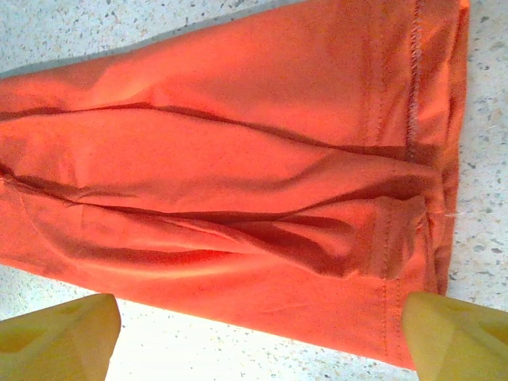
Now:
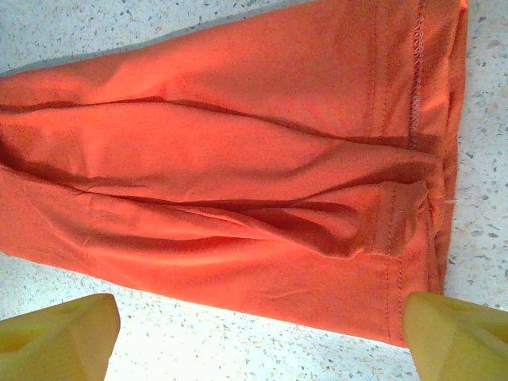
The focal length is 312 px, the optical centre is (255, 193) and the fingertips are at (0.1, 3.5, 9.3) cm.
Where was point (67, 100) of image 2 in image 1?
[53, 106]
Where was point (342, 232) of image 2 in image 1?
[336, 250]
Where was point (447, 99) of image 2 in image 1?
[447, 106]
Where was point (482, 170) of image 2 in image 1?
[485, 181]
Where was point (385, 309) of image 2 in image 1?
[383, 328]
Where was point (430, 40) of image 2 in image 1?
[428, 43]
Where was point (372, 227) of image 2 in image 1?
[368, 245]
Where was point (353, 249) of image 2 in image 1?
[348, 269]
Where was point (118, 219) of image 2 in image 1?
[109, 231]
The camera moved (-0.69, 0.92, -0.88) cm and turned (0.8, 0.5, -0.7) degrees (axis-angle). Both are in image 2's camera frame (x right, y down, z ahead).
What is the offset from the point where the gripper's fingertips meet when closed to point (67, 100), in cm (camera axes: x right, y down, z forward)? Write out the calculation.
In image 1: (53, 106)
Lens distortion: small
Corrected for the turn = (53, 106) rotated by (-0.8, -0.5, 0.7) degrees = (51, 108)
Shift in x = 51 - 67 = -16 px
Pixels from centre = 51 - 255 = -204 px
Depth = (focal length × move right - pixels from centre × move ahead) / shift = (312 × (-0.69) - (-204) × (-0.88)) / (-16) = (-215.28 - 179.52) / (-16) = -394.8 / (-16) = 24.7 cm
Right of the camera ≈ -15.1 cm
Down from the camera ≈ -7.5 cm
From the fingertips = (right, down, depth) - fingertips = (-15.1, -7.5, 24.7) - (0.1, 3.5, 9.3) = (-15.2, -11.0, 15.4) cm
Between the fingers? no
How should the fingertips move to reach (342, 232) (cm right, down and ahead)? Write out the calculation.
In image 1: (336, 250)
Lens distortion: small
Corrected for the turn = (336, 250) rotated by (-0.8, -0.5, 0.7) degrees = (333, 255)
Shift in y = 255 - 232 = 23 px
Pixels from centre = 255 - 193 = 62 px
Depth = (focal length × move down - pixels from centre × move ahead) / shift = (312 × 0.92 - 62 × (-0.88)) / 23 = (287.04 - (-54.56)) / 23 = 341.6 / 23 = 14.9 cm
Right of the camera = (x - centre x) × depth / focal length = (342 - 255) × 14.9 / 312 = 4.2 cm
Down from the camera = (y - centre y) × depth / focal length = (232 - 193) × 14.9 / 312 = 1.9 cm
From the fingertips = (right, down, depth) - fingertips = (4.2, 1.9, 14.9) - (0.1, 3.5, 9.3) = (4.1, -1.6, 5.6) cm
Between the fingers? no
